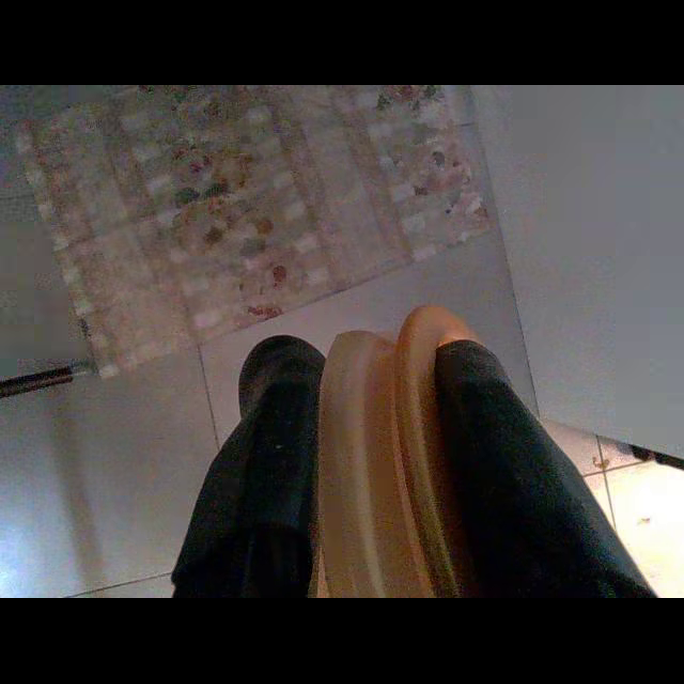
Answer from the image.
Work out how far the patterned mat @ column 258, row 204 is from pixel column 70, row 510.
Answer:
54.1 cm.
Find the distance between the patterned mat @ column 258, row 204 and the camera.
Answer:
65.7 cm.
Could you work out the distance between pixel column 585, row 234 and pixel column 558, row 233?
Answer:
5.0 cm.
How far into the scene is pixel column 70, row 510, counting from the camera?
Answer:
63.0 cm.
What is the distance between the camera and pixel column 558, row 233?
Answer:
52.4 cm.
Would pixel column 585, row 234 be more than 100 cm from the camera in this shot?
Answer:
No.
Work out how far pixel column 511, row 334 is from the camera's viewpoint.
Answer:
67.3 cm.
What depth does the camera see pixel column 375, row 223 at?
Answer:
66.7 cm.
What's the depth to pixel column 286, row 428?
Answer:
6.5 cm.
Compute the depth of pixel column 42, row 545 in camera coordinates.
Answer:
62.9 cm.
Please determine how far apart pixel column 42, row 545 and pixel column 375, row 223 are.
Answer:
69.7 cm.
